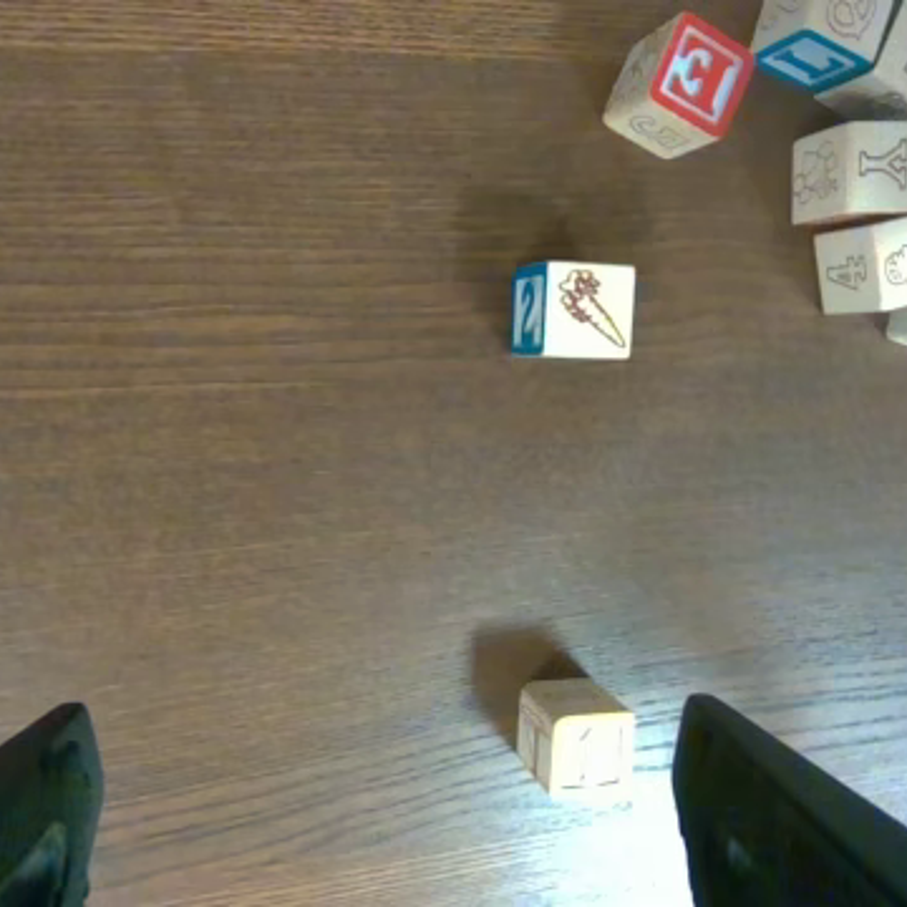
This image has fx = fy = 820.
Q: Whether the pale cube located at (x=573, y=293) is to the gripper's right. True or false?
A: true
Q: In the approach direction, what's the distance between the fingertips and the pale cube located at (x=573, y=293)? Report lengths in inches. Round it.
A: 7
